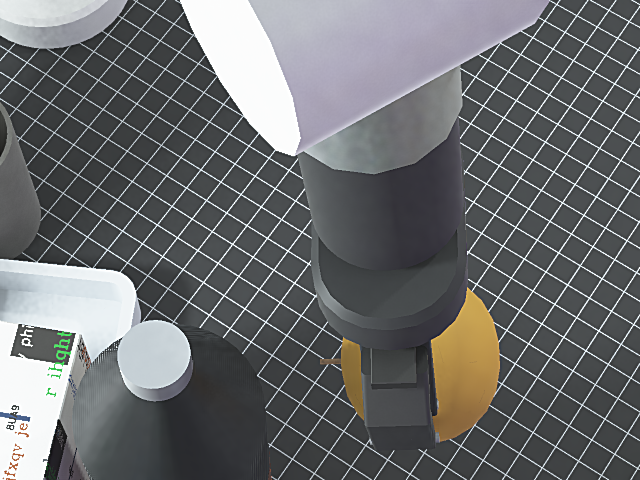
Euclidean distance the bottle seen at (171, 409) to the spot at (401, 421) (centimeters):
10.7
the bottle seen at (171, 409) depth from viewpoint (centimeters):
69.0
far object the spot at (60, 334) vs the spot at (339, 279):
spot at (60, 334)
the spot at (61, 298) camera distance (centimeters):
101.5
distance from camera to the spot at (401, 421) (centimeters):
64.1
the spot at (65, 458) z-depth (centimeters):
82.8
